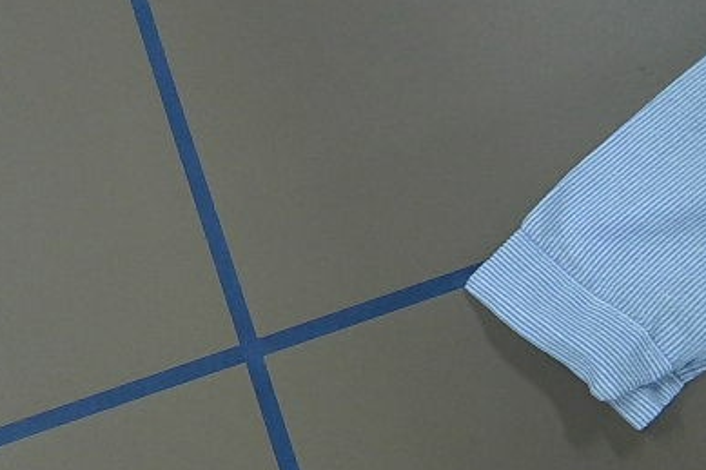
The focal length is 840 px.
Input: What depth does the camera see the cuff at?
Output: around 44.1 centimeters
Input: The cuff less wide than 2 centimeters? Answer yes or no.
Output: no
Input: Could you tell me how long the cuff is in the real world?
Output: around 11.4 centimeters
